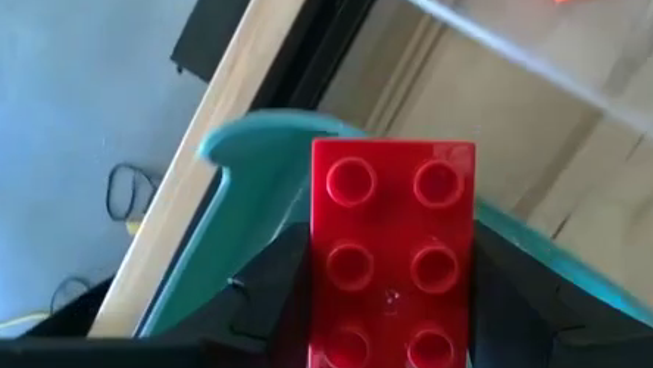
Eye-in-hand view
Determine the distance from the spot at 549,53 to the red studded brick at 393,262.
A. 4.8 inches
B. 8.0 inches
A
What's the range from the camera to the red studded brick at 393,262?
A. 6.8 inches
B. 3.5 inches
C. 25.8 inches
D. 13.3 inches
B
Tell me by how much the spot at 38,214 is farther from the camera than the spot at 305,127.
A. 23.7 inches
B. 43.6 inches
C. 80.1 inches
B
How far off is the spot at 622,41 from whoever took this picture?
A. 11.9 inches
B. 6.3 inches
B
What's the 3D distance the spot at 622,41 to the spot at 305,127?
A. 4.5 inches
B. 23.4 inches
C. 7.8 inches
D. 13.5 inches
A
Which one's nearer, the spot at 13,147 or the spot at 549,53?
A. the spot at 549,53
B. the spot at 13,147
A
What's the distance to the spot at 393,96 from the camera position?
A. 2.9 inches
B. 4.6 inches
C. 7.3 inches
C
What's the camera's distance to the spot at 93,258?
A. 83.0 inches
B. 49.2 inches
C. 236.6 inches
D. 140.1 inches
B
